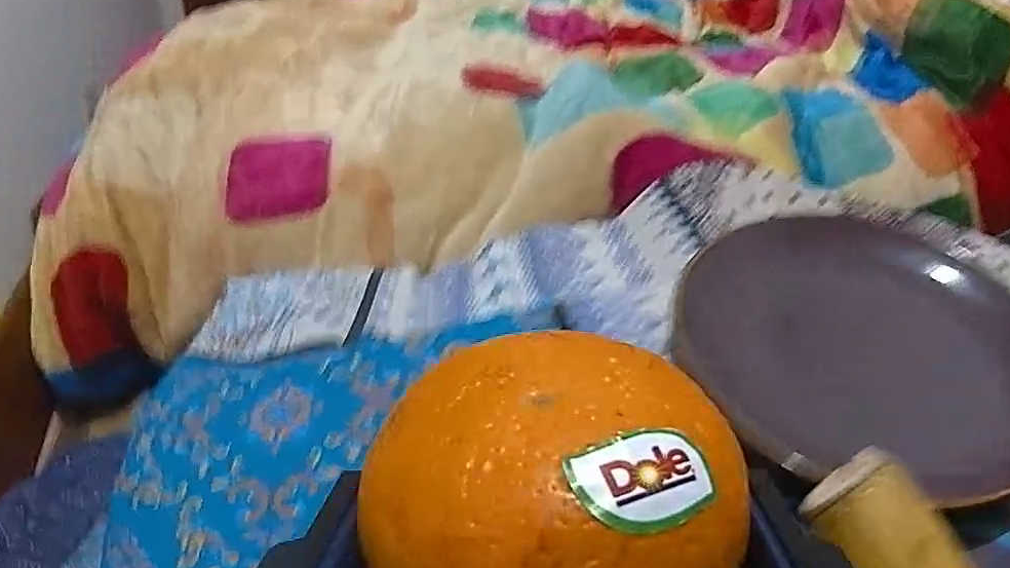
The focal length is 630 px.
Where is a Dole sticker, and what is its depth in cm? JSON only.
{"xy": [643, 480], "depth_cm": 8.2}
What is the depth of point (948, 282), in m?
0.295
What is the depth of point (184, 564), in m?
0.195
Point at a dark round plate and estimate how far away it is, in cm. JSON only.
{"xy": [837, 336], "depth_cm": 27.5}
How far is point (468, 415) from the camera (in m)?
0.092
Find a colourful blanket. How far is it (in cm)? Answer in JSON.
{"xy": [300, 127], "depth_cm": 49.4}
